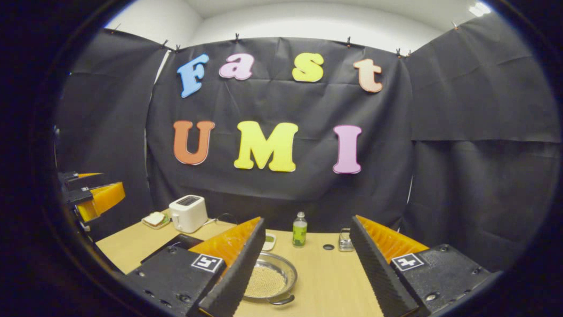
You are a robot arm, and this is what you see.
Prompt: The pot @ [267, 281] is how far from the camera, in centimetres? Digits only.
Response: 45.7

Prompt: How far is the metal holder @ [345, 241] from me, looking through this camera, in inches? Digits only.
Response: 25.2

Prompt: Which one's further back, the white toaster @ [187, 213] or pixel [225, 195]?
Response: pixel [225, 195]

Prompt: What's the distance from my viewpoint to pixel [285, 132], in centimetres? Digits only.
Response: 95.0

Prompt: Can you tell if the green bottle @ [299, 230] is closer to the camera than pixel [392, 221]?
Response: yes

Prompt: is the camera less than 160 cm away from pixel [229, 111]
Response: yes

